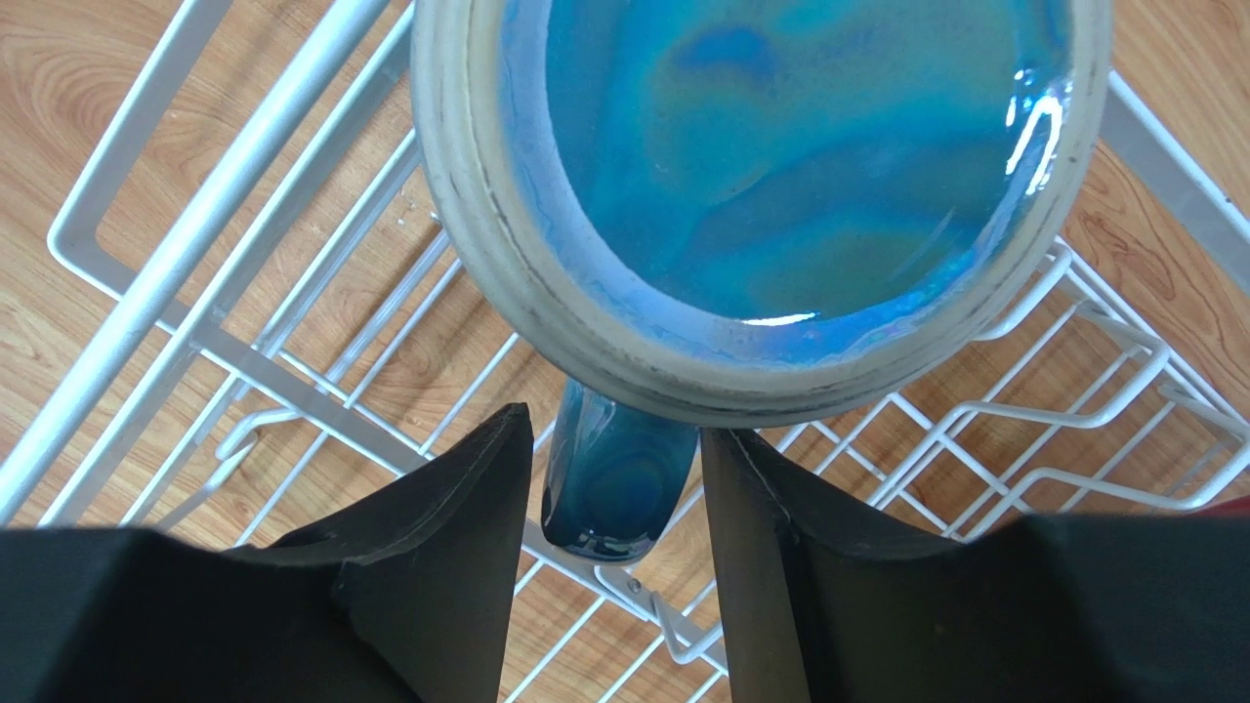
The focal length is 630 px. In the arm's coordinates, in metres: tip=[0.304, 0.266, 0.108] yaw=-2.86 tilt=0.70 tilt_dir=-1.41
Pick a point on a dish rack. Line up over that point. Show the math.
Dish rack: pixel (206, 242)
Where the gripper would land: (614, 421)
Offset right in the image ≈ -0.060 m
Offset up in the image ≈ 0.044 m
Image right, in the arm's axes = (cos(yaw), sin(yaw)) = (cos(-2.86), sin(-2.86)) = (-0.961, -0.278)
Image up, in the arm's axes = (-sin(yaw), cos(yaw)) = (0.278, -0.961)
Move = offset right × image right + offset up × image up = -0.060 × (-0.961, -0.278) + 0.044 × (0.278, -0.961) = (0.070, -0.026) m
New position = tip + move = (0.304, 0.266) + (0.070, -0.026) = (0.374, 0.240) m
Distance to move = √(0.070² + (-0.026)²) = 0.075 m
Lined up to begin with (within 0.02 m)? 0.075 ≥ 0.02, so no
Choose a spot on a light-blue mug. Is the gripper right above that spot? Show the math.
Light-blue mug: pixel (793, 146)
Where the gripper would land: (614, 421)
Offset right in the image ≈ 0.017 m
Offset up in the image ≈ 0.054 m
Image right, in the arm's axes = (cos(yaw), sin(yaw)) = (cos(-2.86), sin(-2.86)) = (-0.961, -0.278)
Image up, in the arm's axes = (-sin(yaw), cos(yaw)) = (0.278, -0.961)
Move = offset right × image right + offset up × image up = 0.017 × (-0.961, -0.278) + 0.054 × (0.278, -0.961) = (-0.001, -0.057) m
New position = tip + move = (0.304, 0.266) + (-0.001, -0.057) = (0.303, 0.209) m
Distance to move = √((-0.001)² + (-0.057)²) = 0.057 m
Lined up (within 0.02 m)? 0.057 ≥ 0.02, so no
